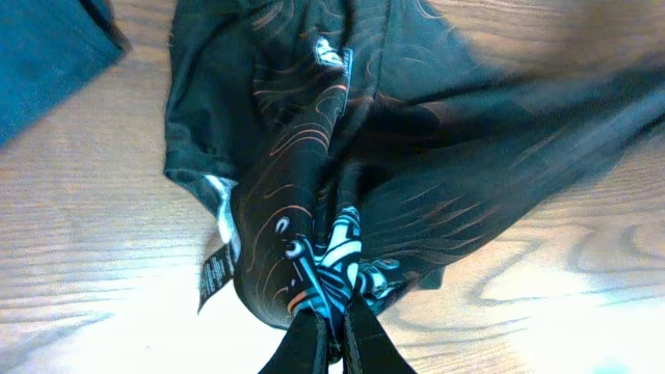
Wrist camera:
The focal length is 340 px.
Distance from camera: which is greater, the point at (442, 286) or the point at (260, 108)?
the point at (442, 286)
Estimate the distance between the camera and the point at (47, 193).
around 23.5 centimeters
What is the true 3D distance from the point at (349, 113) to the point at (260, 108)?
around 7.8 centimeters
Is the point at (349, 113) or is the point at (349, 324) the farther one from the camera?
the point at (349, 113)
camera distance: the point at (474, 156) less than the point at (104, 81)?
no
The point at (47, 193) to the point at (349, 324), how far?
around 26.3 centimeters
Between the point at (104, 81) and the point at (442, 286), how far is it?
around 34.0 centimeters
